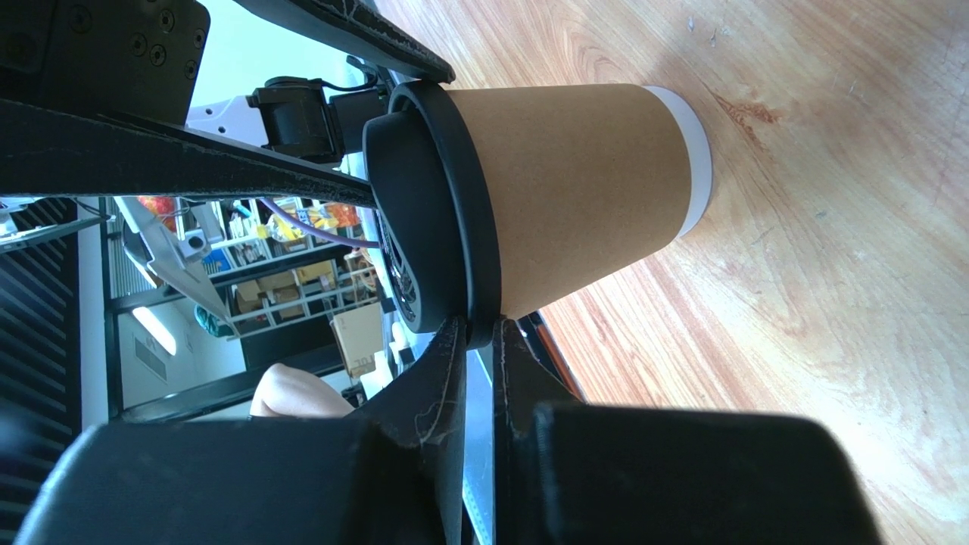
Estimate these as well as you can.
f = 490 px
**Question:** For an arm entering from the right edge of the camera's view, which of the cup at pixel column 581, row 194 or the lid at pixel column 426, row 204 is first in line?
**Answer:** The cup

**Question:** If an outpainting tool extended the scene outward past the lid at pixel column 426, row 204, away from the cup at pixel column 581, row 194, which border would grow, left or right?
**Answer:** Left

